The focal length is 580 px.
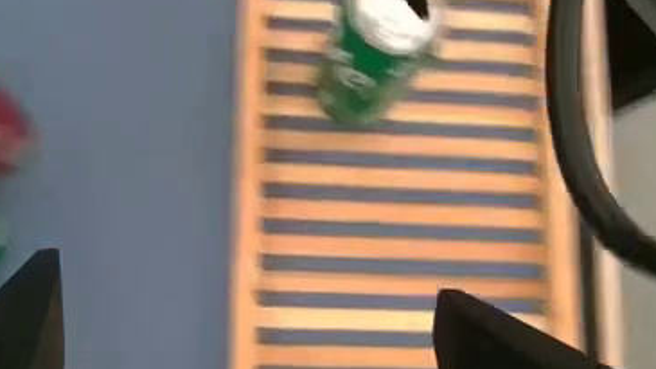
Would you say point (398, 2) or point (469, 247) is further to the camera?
point (469, 247)

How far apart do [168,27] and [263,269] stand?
0.203m

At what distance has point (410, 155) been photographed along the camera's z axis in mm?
466

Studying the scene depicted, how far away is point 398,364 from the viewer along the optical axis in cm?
43.0

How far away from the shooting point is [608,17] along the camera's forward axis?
35.08 inches

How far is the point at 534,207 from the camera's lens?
47.4cm

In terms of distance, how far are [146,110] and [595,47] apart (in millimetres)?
358

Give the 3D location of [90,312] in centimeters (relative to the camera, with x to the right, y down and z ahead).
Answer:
(-17.1, 9.2, 39.9)

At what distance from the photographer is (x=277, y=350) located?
0.417m

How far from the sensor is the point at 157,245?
419mm

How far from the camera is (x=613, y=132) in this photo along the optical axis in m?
1.470

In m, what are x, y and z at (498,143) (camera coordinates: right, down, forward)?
(0.129, -0.031, 0.481)

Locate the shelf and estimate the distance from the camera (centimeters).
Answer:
[398,287], 44.3 centimeters

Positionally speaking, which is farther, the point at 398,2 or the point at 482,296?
the point at 482,296

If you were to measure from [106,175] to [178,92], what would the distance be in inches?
3.33

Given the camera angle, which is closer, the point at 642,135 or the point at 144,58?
the point at 144,58

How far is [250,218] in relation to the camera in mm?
416

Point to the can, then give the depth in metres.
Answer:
(367, 62), 0.361 metres

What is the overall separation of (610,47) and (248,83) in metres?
0.679
